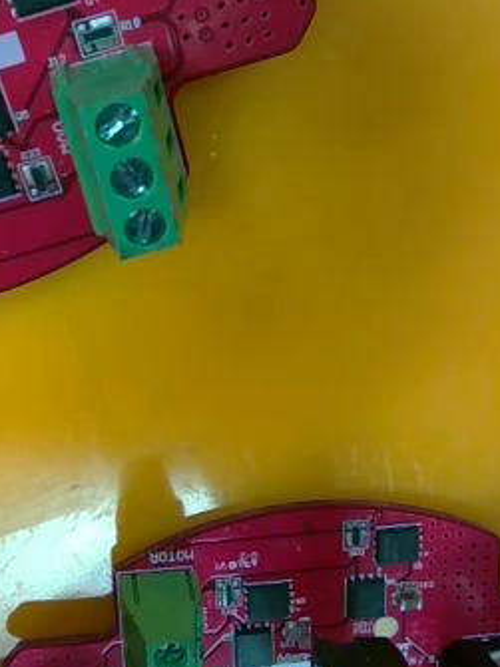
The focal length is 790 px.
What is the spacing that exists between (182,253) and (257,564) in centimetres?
4.6

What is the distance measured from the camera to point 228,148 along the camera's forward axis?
8.7 centimetres

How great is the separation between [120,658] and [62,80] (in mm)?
79

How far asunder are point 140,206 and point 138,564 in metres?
0.06

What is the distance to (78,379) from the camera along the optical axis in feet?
0.31

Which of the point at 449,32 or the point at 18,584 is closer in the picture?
the point at 449,32

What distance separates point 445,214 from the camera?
96 millimetres

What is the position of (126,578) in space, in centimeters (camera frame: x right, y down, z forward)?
(-1.7, 3.3, 10.6)

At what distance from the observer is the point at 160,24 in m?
0.07

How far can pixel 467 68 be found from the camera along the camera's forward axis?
0.291ft

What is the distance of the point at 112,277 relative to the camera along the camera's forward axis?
9.1 cm

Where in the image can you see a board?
(337,632)

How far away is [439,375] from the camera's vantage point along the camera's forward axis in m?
0.10

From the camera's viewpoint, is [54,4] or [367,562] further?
[367,562]

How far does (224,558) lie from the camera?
10.8 cm

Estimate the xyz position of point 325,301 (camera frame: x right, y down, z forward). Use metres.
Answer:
(0.009, -0.004, 0.097)
